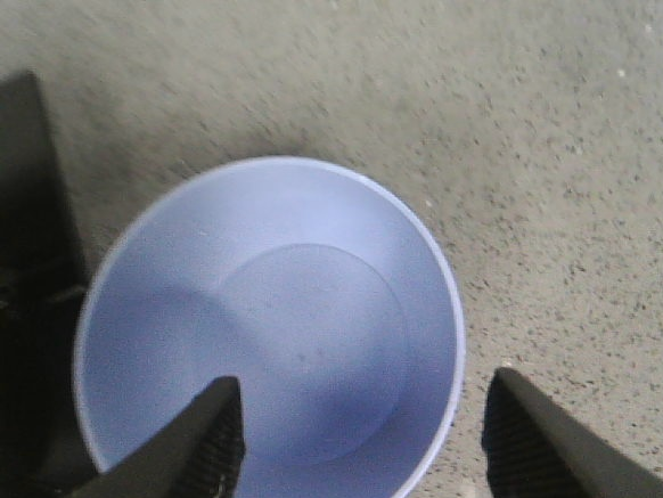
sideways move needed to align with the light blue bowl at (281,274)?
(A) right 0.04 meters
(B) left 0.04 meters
(B)
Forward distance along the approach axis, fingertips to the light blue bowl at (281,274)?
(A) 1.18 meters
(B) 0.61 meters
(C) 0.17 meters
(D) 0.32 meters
(C)
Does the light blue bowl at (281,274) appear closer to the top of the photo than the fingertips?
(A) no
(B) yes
(B)
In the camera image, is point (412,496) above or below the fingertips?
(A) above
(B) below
(B)
